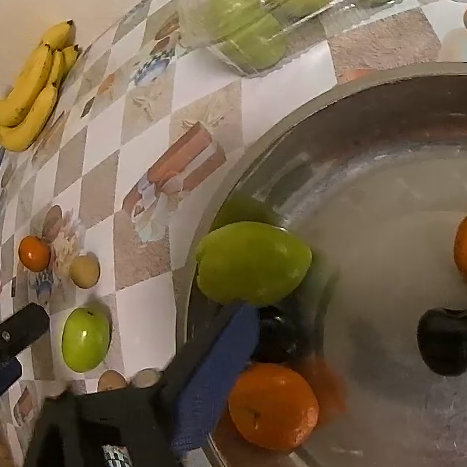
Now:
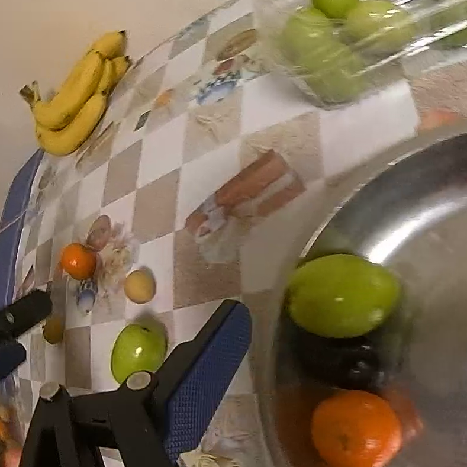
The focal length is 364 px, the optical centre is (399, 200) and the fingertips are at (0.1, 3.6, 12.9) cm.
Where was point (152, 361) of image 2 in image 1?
[98, 344]
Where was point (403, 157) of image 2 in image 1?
[309, 116]
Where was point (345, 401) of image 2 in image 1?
[256, 375]
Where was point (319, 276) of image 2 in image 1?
[223, 244]
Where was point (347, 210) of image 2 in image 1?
[255, 175]
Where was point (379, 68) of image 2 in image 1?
[296, 30]
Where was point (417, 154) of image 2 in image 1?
[323, 111]
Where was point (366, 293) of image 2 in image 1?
[271, 261]
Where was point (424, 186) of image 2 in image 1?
[335, 146]
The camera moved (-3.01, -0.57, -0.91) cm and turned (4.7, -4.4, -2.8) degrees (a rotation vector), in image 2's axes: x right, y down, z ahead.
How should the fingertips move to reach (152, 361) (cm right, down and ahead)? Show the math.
Match in image 1: (98, 344)
Lens distortion: too large to triangulate
Depth by eye ≈ 17.9 cm
Right of the camera ≈ -16.1 cm
Down from the camera ≈ 10.5 cm
Offset = (right, down, depth) − fingertips = (-16.1, 10.5, 17.9) − (0.1, 3.6, 12.9) = (-16.2, 6.9, 5.0) cm
Would the fingertips close on that exact spot? no
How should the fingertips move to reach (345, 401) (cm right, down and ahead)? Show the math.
Match in image 1: (256, 375)
Lens distortion: too large to triangulate
Depth by eye ≈ 13.9 cm
Right of the camera ≈ -2.3 cm
Down from the camera ≈ 8.7 cm
Offset = (right, down, depth) − fingertips = (-2.3, 8.7, 13.9) − (0.1, 3.6, 12.9) = (-2.4, 5.1, 1.0) cm
Would the fingertips close on that exact spot? no
